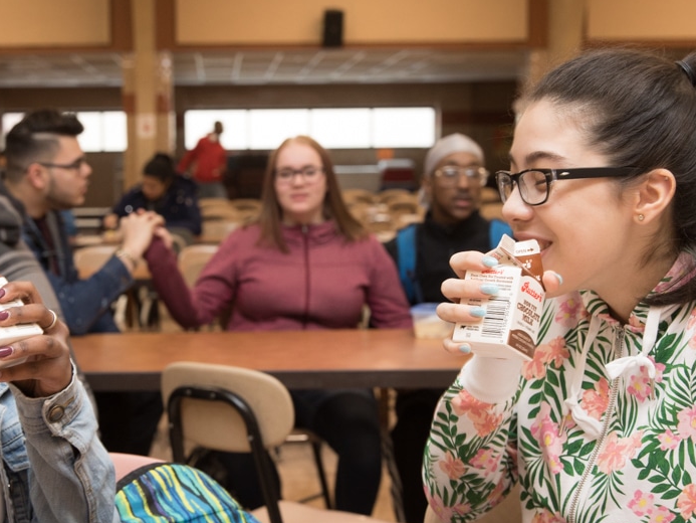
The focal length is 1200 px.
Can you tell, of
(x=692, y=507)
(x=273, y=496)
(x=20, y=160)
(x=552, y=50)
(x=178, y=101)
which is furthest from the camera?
(x=178, y=101)

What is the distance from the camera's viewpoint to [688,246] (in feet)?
5.04

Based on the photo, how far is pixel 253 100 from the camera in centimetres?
2248

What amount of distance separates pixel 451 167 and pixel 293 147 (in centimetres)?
54

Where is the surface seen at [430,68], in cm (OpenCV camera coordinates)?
(137, -326, 2064)

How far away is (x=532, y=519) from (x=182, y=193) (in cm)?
771

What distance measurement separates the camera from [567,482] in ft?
5.14

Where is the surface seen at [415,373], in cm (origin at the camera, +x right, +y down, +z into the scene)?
(17, 29, 310)

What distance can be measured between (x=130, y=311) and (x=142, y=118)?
6.74 metres

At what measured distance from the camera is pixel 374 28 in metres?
13.7

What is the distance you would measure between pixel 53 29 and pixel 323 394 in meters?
10.6

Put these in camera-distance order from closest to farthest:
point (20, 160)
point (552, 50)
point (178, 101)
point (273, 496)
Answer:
point (273, 496), point (20, 160), point (552, 50), point (178, 101)

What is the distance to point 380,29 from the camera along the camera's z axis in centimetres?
1372

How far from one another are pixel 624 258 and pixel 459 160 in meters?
2.64

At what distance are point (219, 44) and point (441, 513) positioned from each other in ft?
40.3

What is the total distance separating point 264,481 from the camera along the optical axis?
2685 mm

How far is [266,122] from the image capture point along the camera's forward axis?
2277 cm

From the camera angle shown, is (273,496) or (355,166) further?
(355,166)

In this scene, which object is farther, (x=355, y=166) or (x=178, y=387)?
(x=355, y=166)

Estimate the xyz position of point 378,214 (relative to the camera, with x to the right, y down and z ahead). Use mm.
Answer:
(279, -447, 11611)

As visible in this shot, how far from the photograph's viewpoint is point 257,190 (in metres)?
20.6

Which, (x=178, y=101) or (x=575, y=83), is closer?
(x=575, y=83)

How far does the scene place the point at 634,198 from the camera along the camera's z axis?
1.48m
